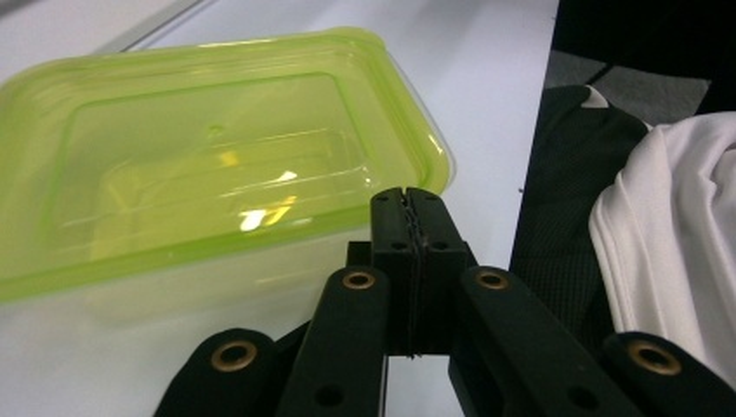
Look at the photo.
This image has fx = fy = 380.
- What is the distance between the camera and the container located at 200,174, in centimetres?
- Around 18.7 centimetres.
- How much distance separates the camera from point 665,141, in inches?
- I'd estimate 9.0 inches.
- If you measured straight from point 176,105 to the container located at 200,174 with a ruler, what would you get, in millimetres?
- About 58 millimetres, straight-line.
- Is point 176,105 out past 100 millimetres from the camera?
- yep
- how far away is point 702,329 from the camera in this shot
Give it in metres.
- The camera is 0.167 metres from point 702,329.
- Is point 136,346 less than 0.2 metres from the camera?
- yep
